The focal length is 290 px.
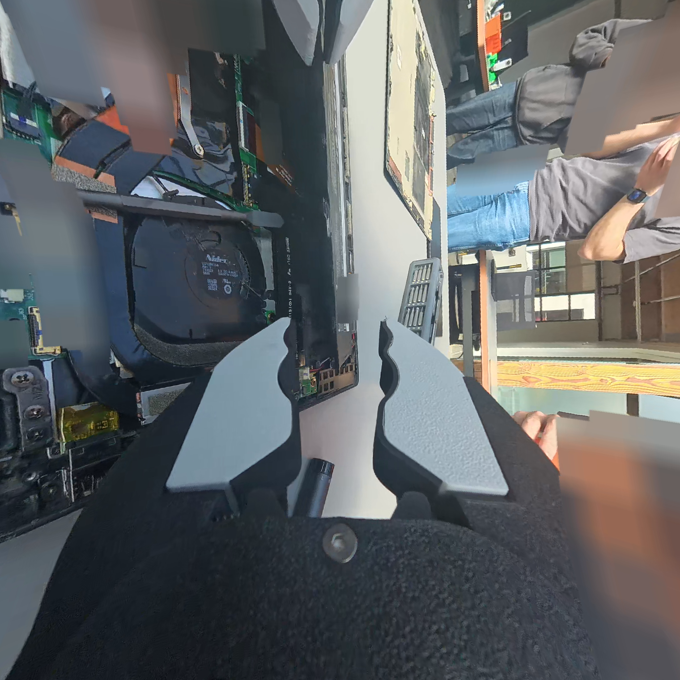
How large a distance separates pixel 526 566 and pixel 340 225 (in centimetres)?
21.5

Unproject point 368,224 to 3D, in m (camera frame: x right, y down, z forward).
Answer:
(0.028, -0.116, 0.291)

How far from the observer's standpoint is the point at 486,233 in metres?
1.254

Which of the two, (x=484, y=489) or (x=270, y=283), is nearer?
(x=484, y=489)

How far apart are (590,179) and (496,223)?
327mm

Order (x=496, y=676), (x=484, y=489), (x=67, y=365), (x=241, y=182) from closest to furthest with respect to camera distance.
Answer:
(x=496, y=676) < (x=484, y=489) < (x=67, y=365) < (x=241, y=182)

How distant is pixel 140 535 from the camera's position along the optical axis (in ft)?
0.175

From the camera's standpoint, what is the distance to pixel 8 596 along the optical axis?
0.083 metres

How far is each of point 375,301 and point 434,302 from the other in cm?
9.3

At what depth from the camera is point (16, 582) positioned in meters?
0.084

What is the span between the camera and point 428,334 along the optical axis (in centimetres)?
33.4

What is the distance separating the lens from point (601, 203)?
109.6 cm

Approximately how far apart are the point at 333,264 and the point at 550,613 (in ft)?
0.618

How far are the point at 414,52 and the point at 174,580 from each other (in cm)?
61.3

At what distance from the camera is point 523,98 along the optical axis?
5.831 feet

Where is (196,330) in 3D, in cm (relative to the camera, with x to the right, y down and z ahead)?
(-5.8, -0.4, 11.8)

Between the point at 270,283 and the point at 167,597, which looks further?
the point at 270,283

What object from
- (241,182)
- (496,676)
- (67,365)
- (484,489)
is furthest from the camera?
(241,182)

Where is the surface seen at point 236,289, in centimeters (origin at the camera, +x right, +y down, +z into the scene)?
(-4.9, -2.4, 13.6)

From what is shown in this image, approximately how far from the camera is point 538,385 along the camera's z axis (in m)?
2.182

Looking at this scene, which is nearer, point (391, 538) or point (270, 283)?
point (391, 538)

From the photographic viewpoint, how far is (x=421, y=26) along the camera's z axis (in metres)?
0.457

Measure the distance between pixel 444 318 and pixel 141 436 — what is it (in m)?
0.594
